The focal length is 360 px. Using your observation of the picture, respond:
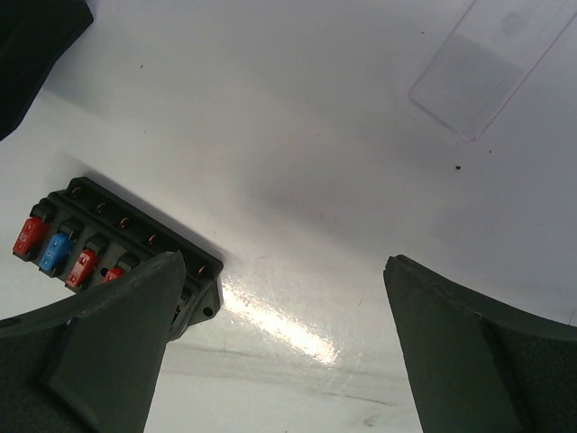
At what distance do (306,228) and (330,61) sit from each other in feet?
0.276

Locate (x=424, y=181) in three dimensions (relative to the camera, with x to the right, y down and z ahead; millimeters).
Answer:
(67, -19, 178)

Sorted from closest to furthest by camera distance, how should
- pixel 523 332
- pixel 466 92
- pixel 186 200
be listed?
pixel 523 332 < pixel 466 92 < pixel 186 200

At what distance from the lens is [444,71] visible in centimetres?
16.7

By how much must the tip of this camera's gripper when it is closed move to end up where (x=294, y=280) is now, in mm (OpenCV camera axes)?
(7, 16, 46)

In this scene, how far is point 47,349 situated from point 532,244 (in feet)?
0.667

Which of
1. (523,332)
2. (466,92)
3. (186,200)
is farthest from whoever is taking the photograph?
(186,200)

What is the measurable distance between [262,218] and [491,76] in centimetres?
13.1

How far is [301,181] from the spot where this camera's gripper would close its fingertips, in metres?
0.052

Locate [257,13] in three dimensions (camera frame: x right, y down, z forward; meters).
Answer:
(-0.016, -0.100, 0.171)

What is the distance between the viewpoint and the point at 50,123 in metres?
0.192

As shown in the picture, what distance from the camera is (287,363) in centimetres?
20.5

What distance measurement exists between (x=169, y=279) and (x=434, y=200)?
0.131 m

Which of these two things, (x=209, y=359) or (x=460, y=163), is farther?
(x=209, y=359)

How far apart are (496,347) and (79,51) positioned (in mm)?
221

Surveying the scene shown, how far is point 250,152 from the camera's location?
184 millimetres

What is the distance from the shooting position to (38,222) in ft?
0.546

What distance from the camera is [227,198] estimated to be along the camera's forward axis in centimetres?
19.0

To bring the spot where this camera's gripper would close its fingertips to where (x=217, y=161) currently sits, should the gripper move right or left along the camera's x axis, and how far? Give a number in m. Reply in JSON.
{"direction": "left", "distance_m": 0.033}

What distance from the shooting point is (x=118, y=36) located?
0.180 metres

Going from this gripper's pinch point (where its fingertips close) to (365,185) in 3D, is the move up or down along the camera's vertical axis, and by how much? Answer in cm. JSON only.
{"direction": "up", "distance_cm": 3.5}

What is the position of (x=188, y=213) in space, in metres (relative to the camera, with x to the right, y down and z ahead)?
(-0.056, -0.003, 0.194)

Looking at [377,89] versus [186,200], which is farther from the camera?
[186,200]

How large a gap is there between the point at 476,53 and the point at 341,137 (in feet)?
0.240

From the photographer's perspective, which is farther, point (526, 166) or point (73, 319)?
point (526, 166)

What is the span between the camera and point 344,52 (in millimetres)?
170

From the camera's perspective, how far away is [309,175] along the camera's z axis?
183 millimetres
